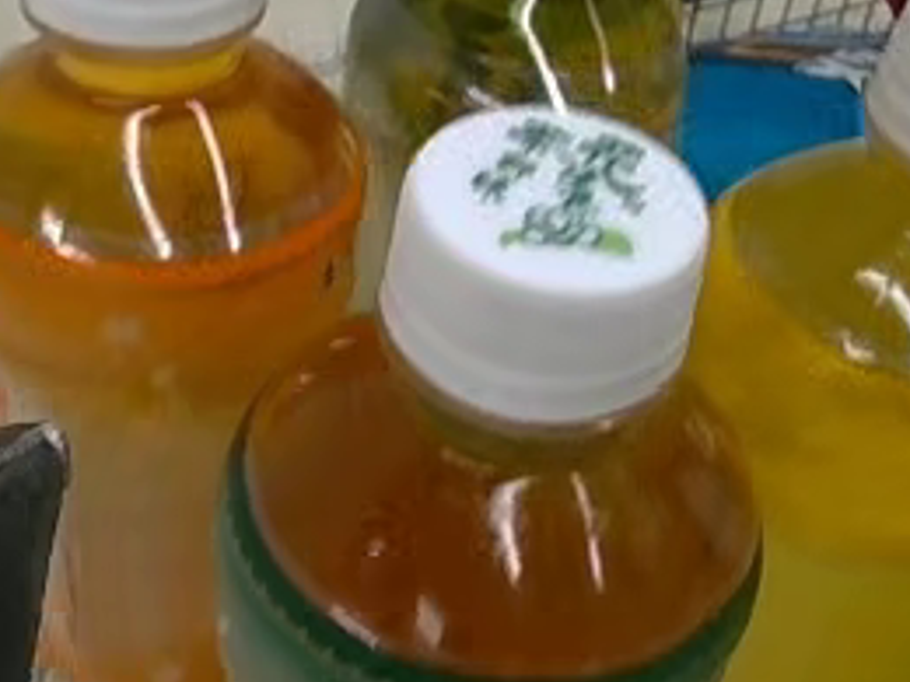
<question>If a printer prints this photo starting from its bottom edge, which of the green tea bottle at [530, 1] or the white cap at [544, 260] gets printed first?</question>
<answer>The white cap.</answer>
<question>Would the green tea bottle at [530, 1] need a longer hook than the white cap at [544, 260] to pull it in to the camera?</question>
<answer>Yes.</answer>
